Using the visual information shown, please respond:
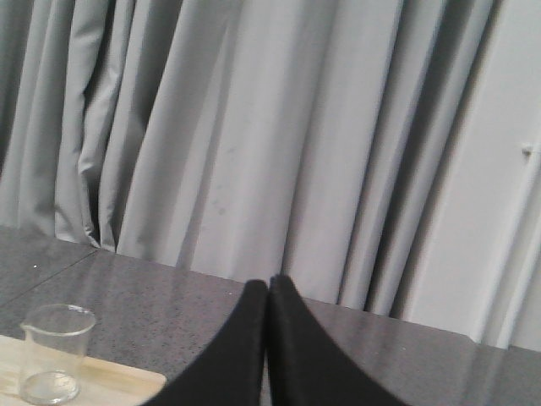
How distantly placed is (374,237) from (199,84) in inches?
16.13

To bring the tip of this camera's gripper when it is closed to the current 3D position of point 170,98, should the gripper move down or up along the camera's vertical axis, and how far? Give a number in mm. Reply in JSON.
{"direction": "up", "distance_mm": 193}

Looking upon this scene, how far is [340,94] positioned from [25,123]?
53.6cm

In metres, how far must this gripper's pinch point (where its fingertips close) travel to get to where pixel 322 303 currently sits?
0.639

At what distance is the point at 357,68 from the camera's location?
0.706m

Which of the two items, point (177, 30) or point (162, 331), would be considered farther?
point (177, 30)

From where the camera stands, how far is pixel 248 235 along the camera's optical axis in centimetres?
73.1

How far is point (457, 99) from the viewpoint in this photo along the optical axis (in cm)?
71.5

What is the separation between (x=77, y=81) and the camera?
68.6cm

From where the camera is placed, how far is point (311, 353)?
3.03 inches

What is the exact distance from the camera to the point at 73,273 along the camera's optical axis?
24.01 inches

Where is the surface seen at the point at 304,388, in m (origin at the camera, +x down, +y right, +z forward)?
(0.031, 0.005, 0.066)

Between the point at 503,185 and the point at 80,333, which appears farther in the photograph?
the point at 503,185

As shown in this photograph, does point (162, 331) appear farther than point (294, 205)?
No

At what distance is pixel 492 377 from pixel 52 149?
2.582 feet

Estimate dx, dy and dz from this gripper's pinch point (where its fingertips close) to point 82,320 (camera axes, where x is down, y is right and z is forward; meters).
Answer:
(0.072, -0.158, 0.226)

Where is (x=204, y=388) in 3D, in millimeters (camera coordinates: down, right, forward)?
(31, -11, 66)

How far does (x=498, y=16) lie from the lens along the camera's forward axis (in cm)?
69.7

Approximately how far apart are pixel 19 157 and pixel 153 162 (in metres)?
0.230

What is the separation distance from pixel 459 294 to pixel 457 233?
0.358 feet

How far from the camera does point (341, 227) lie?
2.395 feet

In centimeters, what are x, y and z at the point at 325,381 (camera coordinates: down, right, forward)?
(3.1, 0.8, 6.8)

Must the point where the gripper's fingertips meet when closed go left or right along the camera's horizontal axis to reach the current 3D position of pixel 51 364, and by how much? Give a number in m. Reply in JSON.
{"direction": "left", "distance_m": 0.169}

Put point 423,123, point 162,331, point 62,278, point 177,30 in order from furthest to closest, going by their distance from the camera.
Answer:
point 423,123 → point 177,30 → point 62,278 → point 162,331

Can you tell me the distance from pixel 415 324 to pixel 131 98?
0.623 metres

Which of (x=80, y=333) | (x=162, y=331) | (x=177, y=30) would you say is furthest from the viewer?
(x=177, y=30)

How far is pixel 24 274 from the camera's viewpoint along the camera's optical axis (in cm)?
57.0
